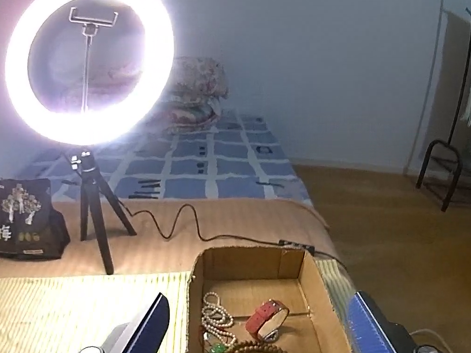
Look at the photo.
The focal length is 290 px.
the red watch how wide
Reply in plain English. 5 cm wide.
